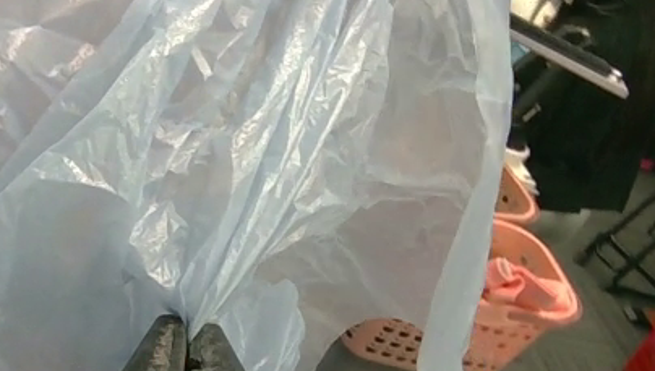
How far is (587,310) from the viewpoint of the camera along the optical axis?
324.4 cm

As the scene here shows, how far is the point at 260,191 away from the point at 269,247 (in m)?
0.012

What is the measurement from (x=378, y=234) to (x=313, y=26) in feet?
0.176

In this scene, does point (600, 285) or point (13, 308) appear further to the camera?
point (600, 285)

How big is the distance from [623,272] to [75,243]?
372.8 cm

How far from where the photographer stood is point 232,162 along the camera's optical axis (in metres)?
0.154

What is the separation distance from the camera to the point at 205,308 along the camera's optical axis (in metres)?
0.133

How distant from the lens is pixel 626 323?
3312 millimetres

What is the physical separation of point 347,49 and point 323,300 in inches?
2.43

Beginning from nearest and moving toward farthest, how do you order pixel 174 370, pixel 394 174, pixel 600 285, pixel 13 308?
pixel 174 370
pixel 13 308
pixel 394 174
pixel 600 285

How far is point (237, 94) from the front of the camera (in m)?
0.163

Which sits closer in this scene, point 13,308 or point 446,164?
point 13,308

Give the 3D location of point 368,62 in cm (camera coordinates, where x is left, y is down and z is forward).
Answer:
(-0.9, -3.0, 17.8)

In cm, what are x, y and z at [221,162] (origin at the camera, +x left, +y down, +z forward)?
(2.4, -0.5, 15.4)

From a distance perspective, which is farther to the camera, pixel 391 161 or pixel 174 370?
pixel 391 161

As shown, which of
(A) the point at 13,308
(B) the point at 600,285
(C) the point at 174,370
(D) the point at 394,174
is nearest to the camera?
(C) the point at 174,370

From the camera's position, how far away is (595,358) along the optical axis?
2957 millimetres

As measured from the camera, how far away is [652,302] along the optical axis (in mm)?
3595

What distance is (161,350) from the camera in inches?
4.37

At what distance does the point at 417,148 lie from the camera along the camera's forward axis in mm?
177

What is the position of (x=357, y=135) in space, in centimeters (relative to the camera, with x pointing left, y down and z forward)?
(-0.6, -1.2, 17.0)

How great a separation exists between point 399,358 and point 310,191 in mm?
840
